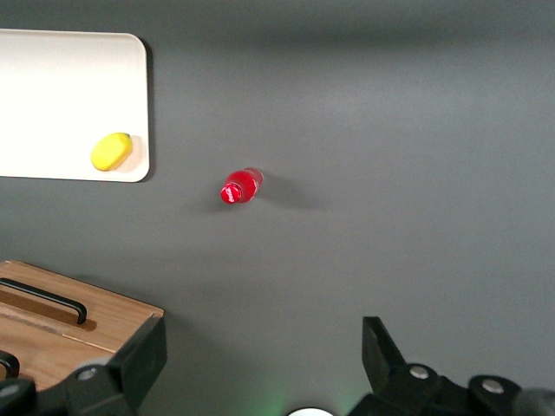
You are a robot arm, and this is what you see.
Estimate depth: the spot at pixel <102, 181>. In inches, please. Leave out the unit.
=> 25.5
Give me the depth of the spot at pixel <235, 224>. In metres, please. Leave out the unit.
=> 0.655
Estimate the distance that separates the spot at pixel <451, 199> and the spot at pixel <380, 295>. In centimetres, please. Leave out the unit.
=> 23.2
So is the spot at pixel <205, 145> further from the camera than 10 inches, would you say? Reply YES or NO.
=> YES.
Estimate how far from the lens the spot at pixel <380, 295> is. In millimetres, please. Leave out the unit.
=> 672
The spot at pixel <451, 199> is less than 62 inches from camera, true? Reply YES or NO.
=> YES.
